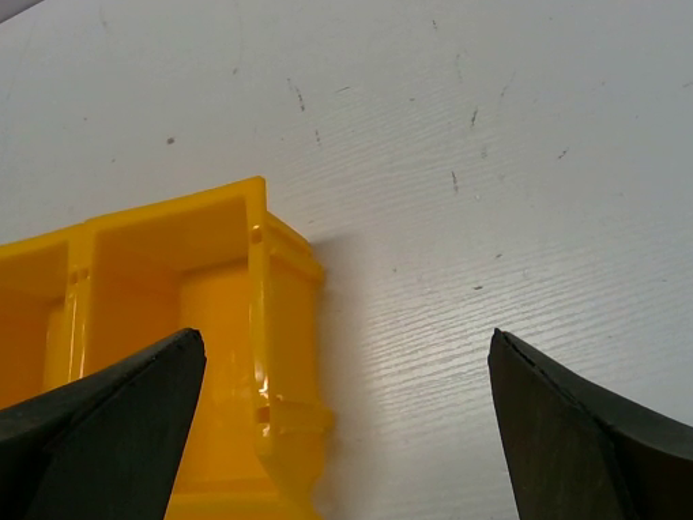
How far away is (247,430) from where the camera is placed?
32.5 cm

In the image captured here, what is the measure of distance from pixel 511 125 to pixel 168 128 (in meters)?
0.264

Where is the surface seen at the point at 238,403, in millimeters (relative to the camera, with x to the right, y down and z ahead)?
(-67, 90, 333)

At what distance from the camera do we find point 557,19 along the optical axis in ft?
1.097

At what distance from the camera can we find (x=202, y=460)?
330 mm

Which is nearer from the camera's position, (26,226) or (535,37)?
(535,37)

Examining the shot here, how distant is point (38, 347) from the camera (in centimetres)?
40.0

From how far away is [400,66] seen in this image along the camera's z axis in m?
0.367

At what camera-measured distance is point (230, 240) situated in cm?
32.8

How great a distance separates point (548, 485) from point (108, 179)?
0.424 metres

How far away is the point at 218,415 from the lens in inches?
13.21

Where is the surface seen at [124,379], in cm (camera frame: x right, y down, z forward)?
(-4.3, 2.3, 10.5)

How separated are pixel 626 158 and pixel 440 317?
0.137m

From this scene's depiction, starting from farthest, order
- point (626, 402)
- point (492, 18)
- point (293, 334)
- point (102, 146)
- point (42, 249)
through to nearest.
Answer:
point (102, 146), point (492, 18), point (42, 249), point (293, 334), point (626, 402)

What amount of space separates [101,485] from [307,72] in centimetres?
34.9

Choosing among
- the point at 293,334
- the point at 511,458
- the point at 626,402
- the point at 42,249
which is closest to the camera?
the point at 626,402

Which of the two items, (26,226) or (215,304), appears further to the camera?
(26,226)

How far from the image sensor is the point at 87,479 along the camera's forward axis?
89 millimetres

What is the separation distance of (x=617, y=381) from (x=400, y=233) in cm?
14.7

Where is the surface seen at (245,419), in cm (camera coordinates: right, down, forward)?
(-6.2, 9.9, 32.8)

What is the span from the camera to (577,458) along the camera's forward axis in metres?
0.084

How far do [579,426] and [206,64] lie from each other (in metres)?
0.423
